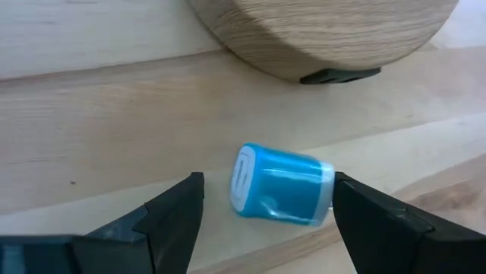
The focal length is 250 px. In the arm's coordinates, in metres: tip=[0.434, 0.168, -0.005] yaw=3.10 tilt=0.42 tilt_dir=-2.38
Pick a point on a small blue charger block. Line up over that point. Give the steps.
Small blue charger block: pixel (281, 193)
Where the gripper would land: (267, 182)
Error right in the image ≈ -0.003 m
Error up in the image ≈ 0.001 m
Image right, in the arm's axes = (cos(yaw), sin(yaw)) = (cos(3.10), sin(3.10)) = (-0.999, 0.042)
Image up, in the arm's axes = (-sin(yaw), cos(yaw)) = (-0.042, -0.999)
Move = error right * image right + error up * image up = -0.003 * (-0.999, 0.042) + 0.001 * (-0.042, -0.999) = (0.003, -0.001) m
New position = tip + move = (0.434, 0.168) + (0.003, -0.001) = (0.437, 0.167) m
Length of the move = sqrt(0.003^2 + (-0.001)^2) = 0.003 m
Lined up before the move (within 0.02 m)? 0.003 < 0.02, so yes
